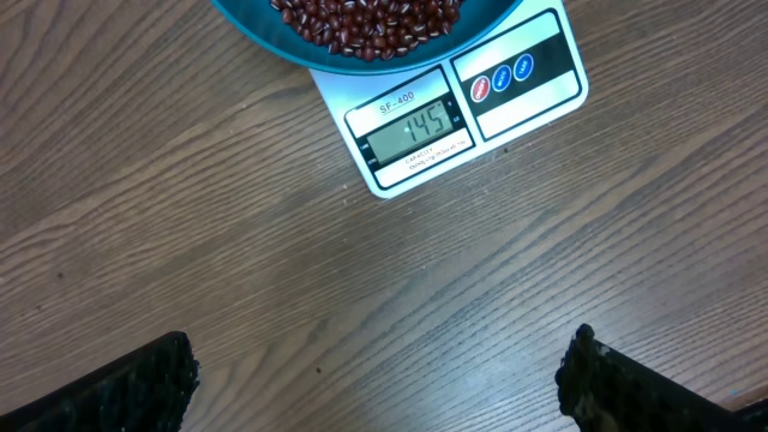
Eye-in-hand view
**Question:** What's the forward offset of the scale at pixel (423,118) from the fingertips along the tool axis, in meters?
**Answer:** 0.179

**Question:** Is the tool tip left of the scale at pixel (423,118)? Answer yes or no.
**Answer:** Yes

